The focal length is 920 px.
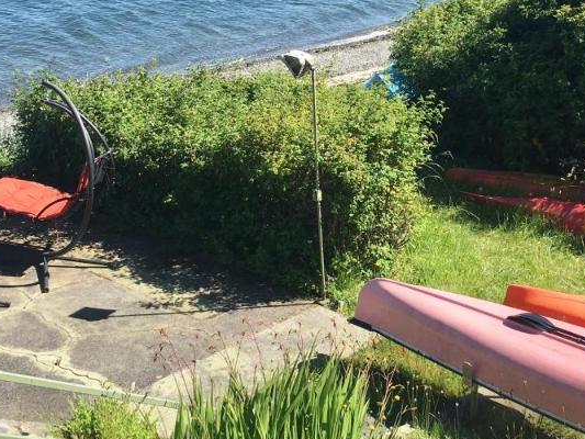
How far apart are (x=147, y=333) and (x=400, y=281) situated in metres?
2.27

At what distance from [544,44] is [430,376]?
6.77 meters

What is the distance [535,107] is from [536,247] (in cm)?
296

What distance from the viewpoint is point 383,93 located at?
400 inches

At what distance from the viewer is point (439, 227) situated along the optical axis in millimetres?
10676

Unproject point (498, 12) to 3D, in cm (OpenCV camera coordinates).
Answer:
(312, -312, 1360)

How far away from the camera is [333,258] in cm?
910

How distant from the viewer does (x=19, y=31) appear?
25.2m

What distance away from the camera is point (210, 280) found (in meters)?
9.30

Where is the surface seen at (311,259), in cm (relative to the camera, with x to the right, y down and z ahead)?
(19, 39, 909)

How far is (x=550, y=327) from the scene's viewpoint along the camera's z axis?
7.17 m

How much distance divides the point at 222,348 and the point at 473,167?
650 centimetres

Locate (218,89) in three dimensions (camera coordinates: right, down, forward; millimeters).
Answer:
(-889, -1582, 11164)

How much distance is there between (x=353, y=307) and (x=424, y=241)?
5.82 ft

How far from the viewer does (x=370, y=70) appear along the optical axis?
20442 millimetres

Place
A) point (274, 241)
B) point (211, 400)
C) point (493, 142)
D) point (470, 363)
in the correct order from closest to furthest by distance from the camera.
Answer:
point (211, 400) < point (470, 363) < point (274, 241) < point (493, 142)

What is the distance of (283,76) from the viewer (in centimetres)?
1200

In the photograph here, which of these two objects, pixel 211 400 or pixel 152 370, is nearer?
pixel 211 400

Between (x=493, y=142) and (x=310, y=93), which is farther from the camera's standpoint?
(x=493, y=142)

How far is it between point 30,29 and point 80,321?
18810 millimetres

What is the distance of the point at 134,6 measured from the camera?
2769 cm

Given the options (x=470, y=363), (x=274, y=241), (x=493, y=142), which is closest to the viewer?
(x=470, y=363)

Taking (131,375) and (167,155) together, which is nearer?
(131,375)
